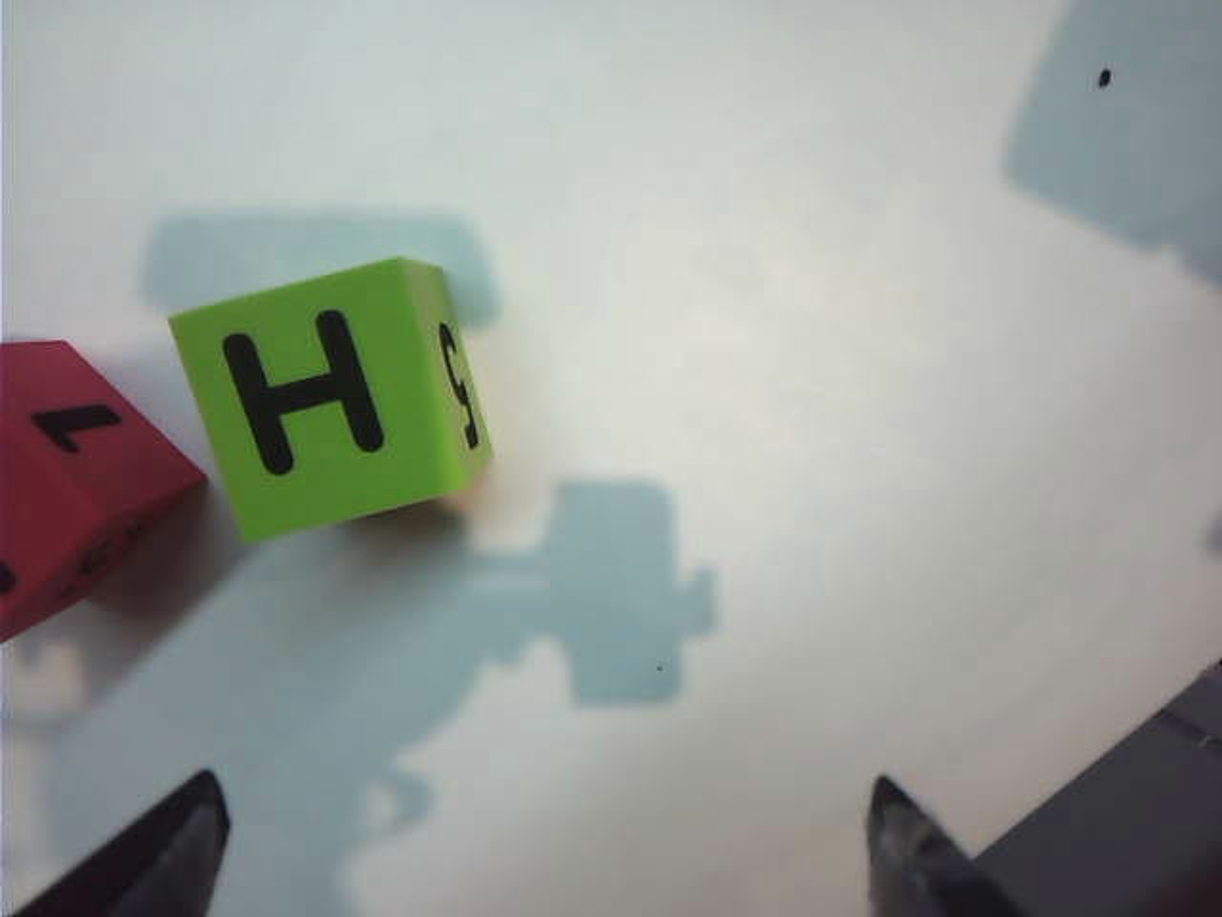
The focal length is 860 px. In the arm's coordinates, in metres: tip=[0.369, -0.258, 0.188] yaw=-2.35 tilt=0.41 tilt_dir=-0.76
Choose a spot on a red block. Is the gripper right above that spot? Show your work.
Red block: pixel (90, 472)
Where the gripper would land: (596, 545)
Gap right in the picture ≈ -0.112 m
Gap up in the picture ≈ 0.023 m
Picture right, in the arm's axes = (cos(yaw), sin(yaw)) = (cos(-2.35), sin(-2.35)) = (-0.703, -0.711)
Picture up, in the arm's axes = (-sin(yaw), cos(yaw)) = (0.711, -0.703)
Move = gap right · picture right + gap up · picture up = -0.112 · (-0.703, -0.711) + 0.023 · (0.711, -0.703) = (0.095, 0.063) m
New position = tip + move = (0.369, -0.258) + (0.095, 0.063) = (0.464, -0.195) m
Length of the move = √(0.095² + 0.063²) = 0.114 m
Lined up (within 0.02 m)? 0.114 ≥ 0.02, so no
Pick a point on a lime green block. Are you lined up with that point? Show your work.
Lime green block: pixel (333, 386)
Where the gripper would land: (596, 545)
Gap right in the picture ≈ -0.055 m
Gap up in the picture ≈ 0.044 m
Picture right, in the arm's axes = (cos(yaw), sin(yaw)) = (cos(-2.35), sin(-2.35)) = (-0.703, -0.711)
Picture up, in the arm's axes = (-sin(yaw), cos(yaw)) = (0.711, -0.703)
Move = gap right · picture right + gap up · picture up = -0.055 · (-0.703, -0.711) + 0.044 · (0.711, -0.703) = (0.070, 0.008) m
New position = tip + move = (0.369, -0.258) + (0.070, 0.008) = (0.439, -0.250) m
Length of the move = √(0.070² + 0.008²) = 0.070 m
Lined up (within 0.02 m)? 0.070 ≥ 0.02, so no
